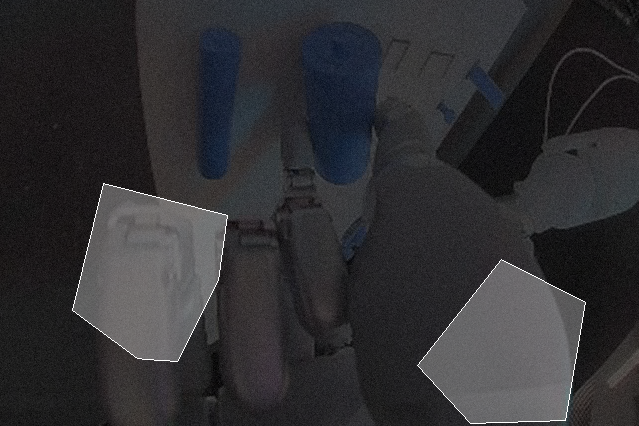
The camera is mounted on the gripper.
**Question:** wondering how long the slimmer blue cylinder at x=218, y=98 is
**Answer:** 4.9 cm

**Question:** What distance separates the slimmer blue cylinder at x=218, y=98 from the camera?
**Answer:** 8.2 cm

